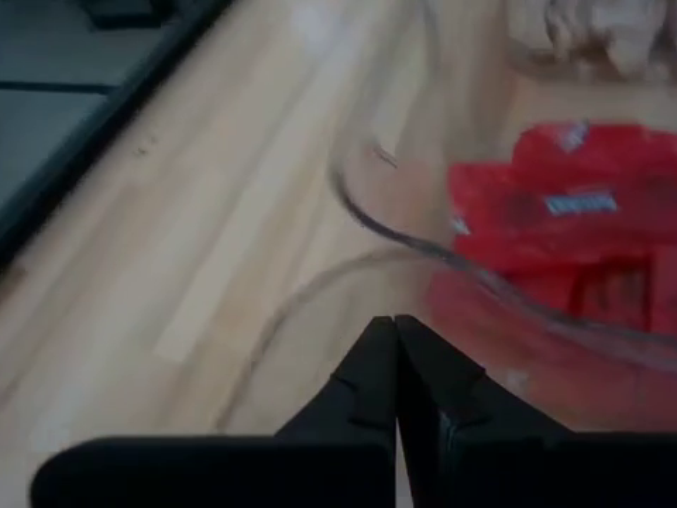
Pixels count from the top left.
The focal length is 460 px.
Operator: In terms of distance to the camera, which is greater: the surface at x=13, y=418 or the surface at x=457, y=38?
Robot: surface at x=457, y=38
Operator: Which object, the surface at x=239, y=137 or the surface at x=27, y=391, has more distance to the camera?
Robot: surface at x=239, y=137
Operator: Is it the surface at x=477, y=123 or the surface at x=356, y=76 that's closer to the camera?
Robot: surface at x=477, y=123
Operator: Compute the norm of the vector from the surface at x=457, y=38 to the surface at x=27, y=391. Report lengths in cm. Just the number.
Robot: 34.5
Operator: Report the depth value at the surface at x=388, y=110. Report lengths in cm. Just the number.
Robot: 29.7
